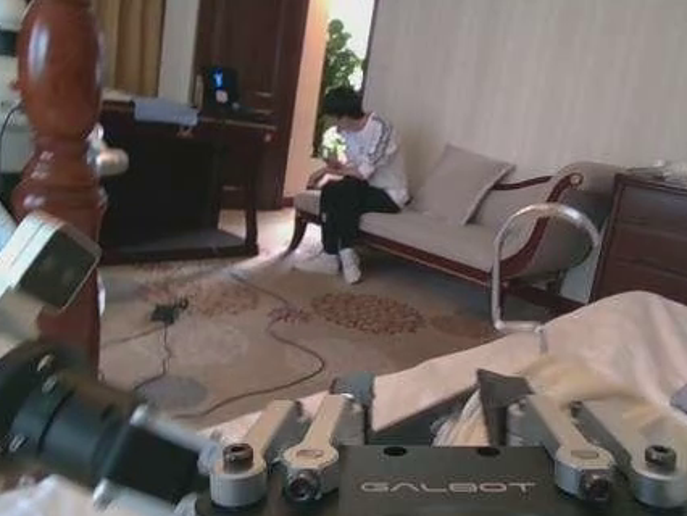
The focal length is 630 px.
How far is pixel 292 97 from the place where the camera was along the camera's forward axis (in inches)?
207.23

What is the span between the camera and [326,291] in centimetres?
336.7

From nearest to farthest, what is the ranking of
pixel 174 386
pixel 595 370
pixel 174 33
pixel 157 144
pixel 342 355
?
pixel 595 370, pixel 174 386, pixel 342 355, pixel 157 144, pixel 174 33

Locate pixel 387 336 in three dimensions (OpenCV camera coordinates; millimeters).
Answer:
(203, 350, 2833)

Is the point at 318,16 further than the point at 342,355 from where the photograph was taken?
Yes

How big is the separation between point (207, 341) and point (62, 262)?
221.3cm

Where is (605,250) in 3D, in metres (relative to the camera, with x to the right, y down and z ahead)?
(1.265, -0.034, 2.953)

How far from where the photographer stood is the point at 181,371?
87.14 inches

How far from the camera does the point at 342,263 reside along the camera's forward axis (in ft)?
12.099

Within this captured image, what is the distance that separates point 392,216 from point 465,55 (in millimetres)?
1234

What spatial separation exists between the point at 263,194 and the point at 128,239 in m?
2.073

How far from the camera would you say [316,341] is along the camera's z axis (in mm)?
2674

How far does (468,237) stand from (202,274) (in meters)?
1.420

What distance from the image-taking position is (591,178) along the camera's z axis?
2.824 meters

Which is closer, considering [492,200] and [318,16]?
[492,200]

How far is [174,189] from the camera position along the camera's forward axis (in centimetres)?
348.0

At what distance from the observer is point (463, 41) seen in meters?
4.008

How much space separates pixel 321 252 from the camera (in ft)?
13.587

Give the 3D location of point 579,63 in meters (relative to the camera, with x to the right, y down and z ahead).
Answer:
(1.353, -1.114, 3.493)

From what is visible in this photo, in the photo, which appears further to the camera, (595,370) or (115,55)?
(115,55)

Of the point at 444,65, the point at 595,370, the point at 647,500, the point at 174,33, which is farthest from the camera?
the point at 174,33

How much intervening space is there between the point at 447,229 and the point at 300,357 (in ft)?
4.677

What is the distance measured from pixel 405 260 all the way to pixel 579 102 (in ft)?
4.785
